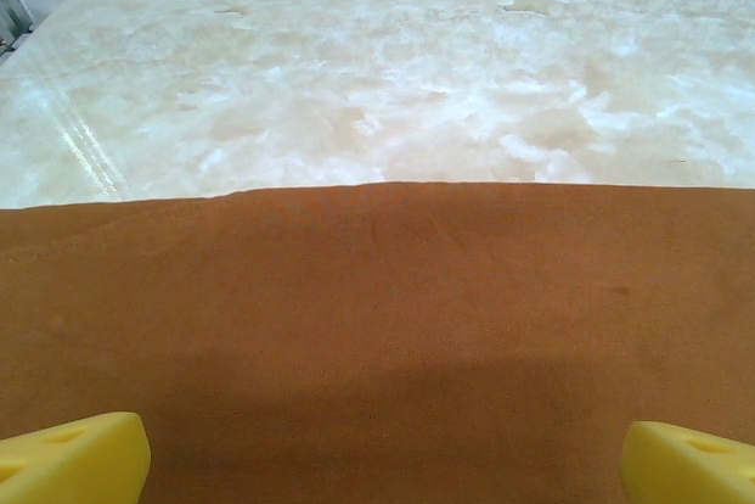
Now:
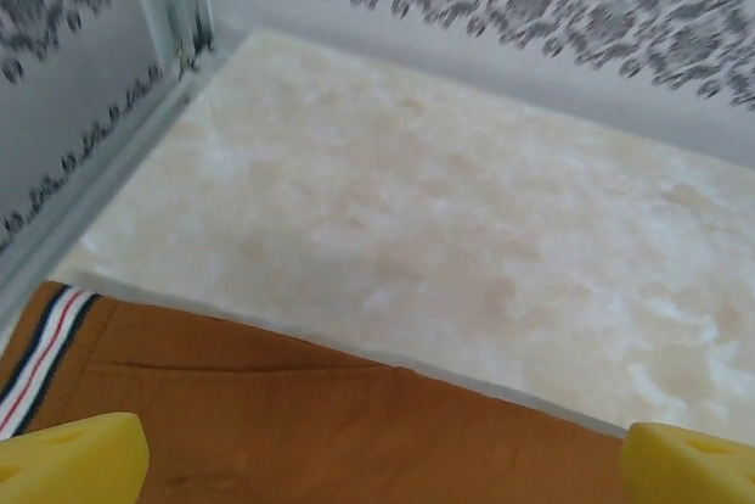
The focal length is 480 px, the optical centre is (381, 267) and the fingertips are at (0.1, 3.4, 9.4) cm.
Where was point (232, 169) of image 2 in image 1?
[48, 102]
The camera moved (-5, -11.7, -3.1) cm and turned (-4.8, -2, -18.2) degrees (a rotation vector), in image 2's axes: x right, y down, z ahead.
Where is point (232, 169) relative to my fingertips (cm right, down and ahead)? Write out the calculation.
Same point in image 1: (48, 102)
Lens distortion: small
Corrected for the turn = (48, 102) rotated by (4.8, 2, 18.2) degrees = (134, -36)
Shift in y = -36 - 169 = -205 px
Pixels from centre = -36 - 267 = -303 px
Depth = (focal length * move down - pixels from centre * move ahead) / shift = (480 * (-11.7) - (-303) * (-3.1)) / (-205) = (-5616 - 939.3) / (-205) = -6555.3 / (-205) = 32.0 cm
Right of the camera = (x - centre x) * depth / focal length = (232 - 381) * 32.0 / 480 = -9.9 cm
Down from the camera = (y - centre y) * depth / focal length = (169 - 267) * 32.0 / 480 = -6.5 cm
From the fingertips = (right, down, depth) - fingertips = (-9.9, -6.5, 32.0) - (0.1, 3.4, 9.4) = (-10.0, -9.9, 22.6) cm
Would the fingertips close on that exact spot? no
